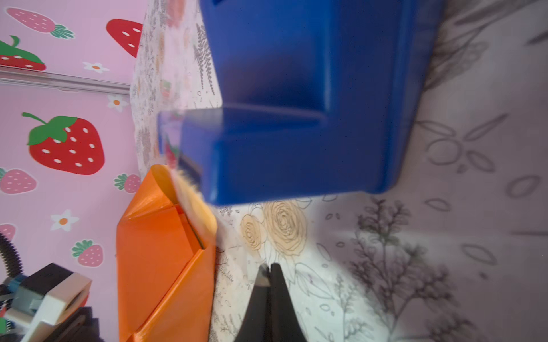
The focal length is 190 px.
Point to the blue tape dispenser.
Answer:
(311, 118)

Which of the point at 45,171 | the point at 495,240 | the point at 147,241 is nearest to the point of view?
the point at 495,240

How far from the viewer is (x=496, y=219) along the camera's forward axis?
0.175 feet

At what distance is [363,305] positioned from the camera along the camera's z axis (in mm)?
85

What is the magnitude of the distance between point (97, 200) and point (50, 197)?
10.6cm

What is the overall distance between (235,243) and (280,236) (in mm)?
64

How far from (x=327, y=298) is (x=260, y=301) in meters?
0.049

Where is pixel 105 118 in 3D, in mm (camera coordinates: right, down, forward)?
(-587, -157, 680)

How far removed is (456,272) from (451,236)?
0.42 inches

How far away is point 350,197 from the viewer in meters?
0.085

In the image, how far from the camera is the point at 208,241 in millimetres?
208

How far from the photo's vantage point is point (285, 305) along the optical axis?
0.220 feet

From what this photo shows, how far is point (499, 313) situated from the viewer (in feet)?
0.179

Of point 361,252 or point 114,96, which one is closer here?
point 361,252

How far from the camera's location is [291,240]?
117 mm

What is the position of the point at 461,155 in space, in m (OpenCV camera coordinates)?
(0.057, -0.003, 0.057)

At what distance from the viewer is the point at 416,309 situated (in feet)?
0.230

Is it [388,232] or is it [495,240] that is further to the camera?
[388,232]
